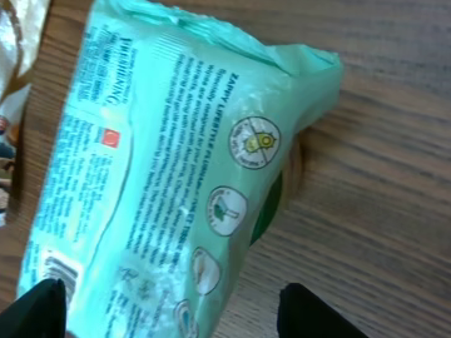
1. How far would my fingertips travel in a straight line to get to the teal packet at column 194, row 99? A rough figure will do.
approx. 5 cm
